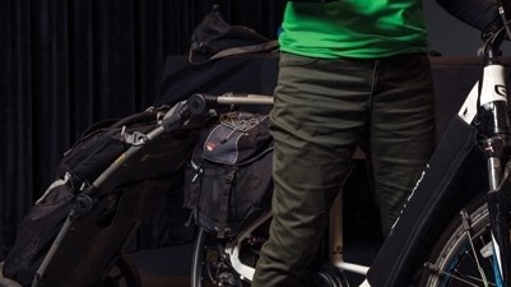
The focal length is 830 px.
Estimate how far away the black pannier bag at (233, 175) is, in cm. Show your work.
Opposite edges: (228, 114), (227, 237)
Real size ≈ 29.7 cm
Size in pixels = √((228 − 227)² + (237 − 114)²) = 123 px
Distance from the camera = focal length × real size / size in pixels = 830 × 29.7 / 123 = 200.4 cm
